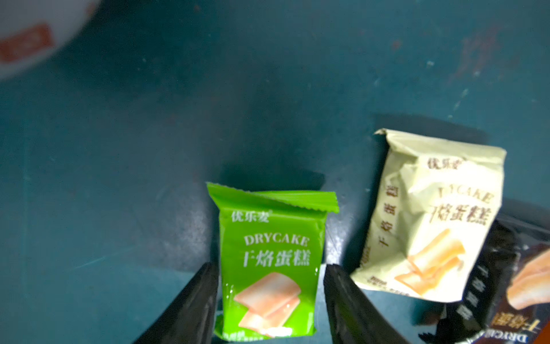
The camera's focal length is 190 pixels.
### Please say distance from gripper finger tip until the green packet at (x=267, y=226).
About 3.4 cm

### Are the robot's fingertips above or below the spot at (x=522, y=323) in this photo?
Above

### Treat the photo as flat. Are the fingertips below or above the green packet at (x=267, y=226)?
Below

